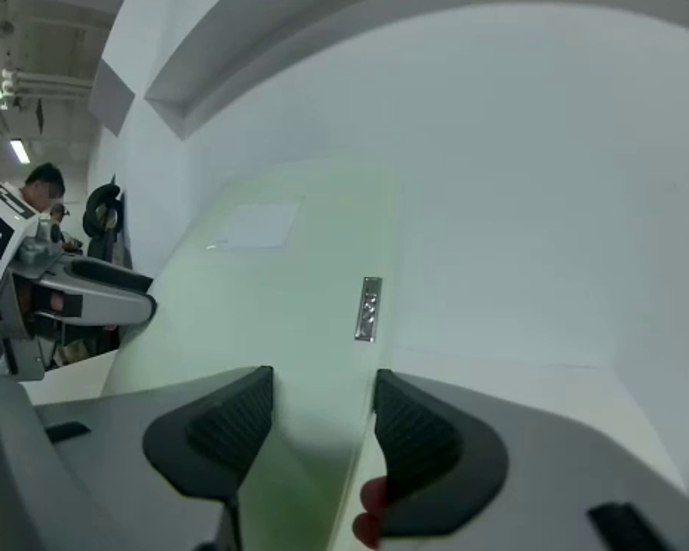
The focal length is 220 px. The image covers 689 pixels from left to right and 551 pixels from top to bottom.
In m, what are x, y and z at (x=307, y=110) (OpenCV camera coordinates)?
(-0.068, -0.317, 0.363)

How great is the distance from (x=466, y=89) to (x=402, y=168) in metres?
0.152

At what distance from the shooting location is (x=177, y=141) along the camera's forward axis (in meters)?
0.590

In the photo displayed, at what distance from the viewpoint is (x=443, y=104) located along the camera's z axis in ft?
0.851

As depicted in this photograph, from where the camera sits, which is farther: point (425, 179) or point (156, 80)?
point (156, 80)

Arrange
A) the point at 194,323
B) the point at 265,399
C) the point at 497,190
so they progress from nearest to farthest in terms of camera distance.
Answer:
the point at 265,399 → the point at 194,323 → the point at 497,190

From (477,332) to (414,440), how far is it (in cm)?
28.1

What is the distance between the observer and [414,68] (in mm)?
262

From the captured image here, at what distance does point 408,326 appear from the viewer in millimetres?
350

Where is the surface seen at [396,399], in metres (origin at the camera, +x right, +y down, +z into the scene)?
(0.023, 0.054, 0.091)

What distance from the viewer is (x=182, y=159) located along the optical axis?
2.018ft

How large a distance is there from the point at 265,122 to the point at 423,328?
0.520 meters

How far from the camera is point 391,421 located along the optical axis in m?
0.092

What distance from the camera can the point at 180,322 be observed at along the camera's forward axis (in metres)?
0.144

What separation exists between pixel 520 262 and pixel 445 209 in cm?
12.6

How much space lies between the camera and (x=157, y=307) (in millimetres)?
154

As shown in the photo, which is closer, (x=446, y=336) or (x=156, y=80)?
(x=446, y=336)

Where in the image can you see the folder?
[286,317]
